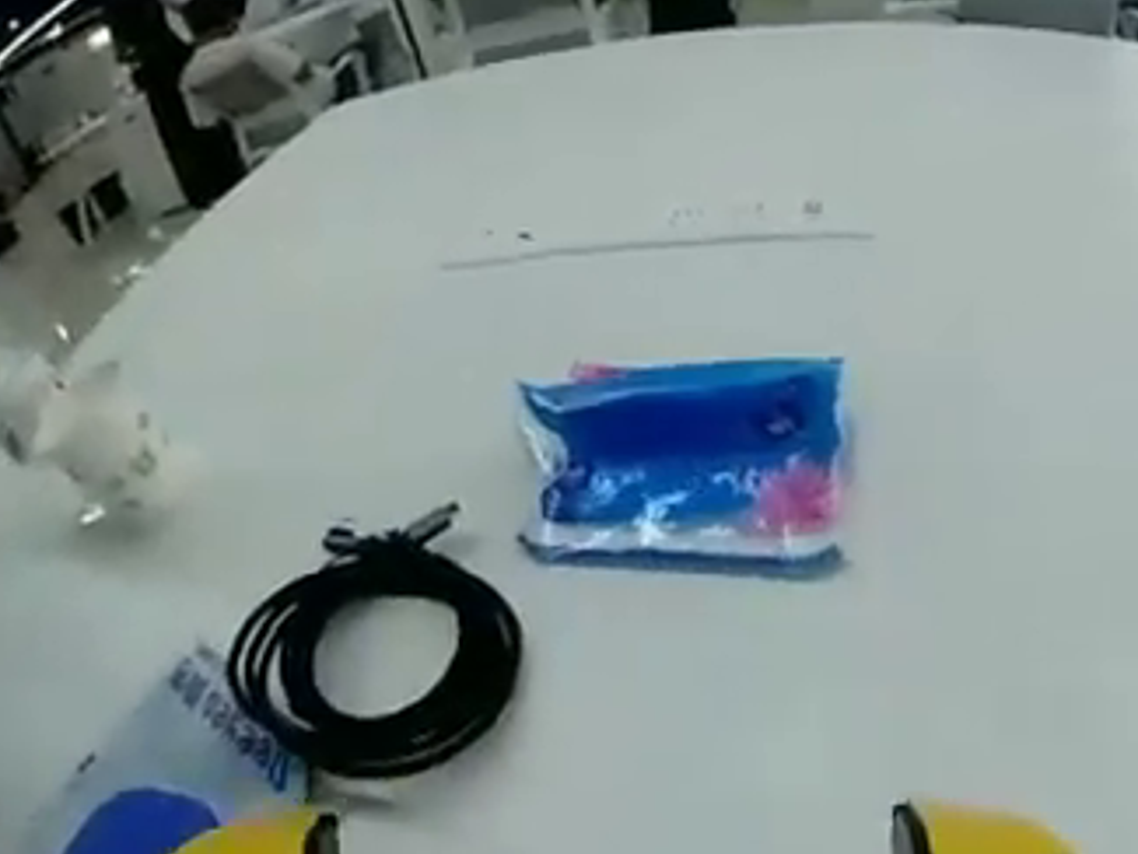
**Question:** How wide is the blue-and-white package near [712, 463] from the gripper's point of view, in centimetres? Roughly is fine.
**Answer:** Approx. 8 centimetres

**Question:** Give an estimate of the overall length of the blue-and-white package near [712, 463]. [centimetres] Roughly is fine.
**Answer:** Approx. 12 centimetres

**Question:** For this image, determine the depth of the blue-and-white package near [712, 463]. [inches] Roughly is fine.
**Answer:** Approx. 11 inches

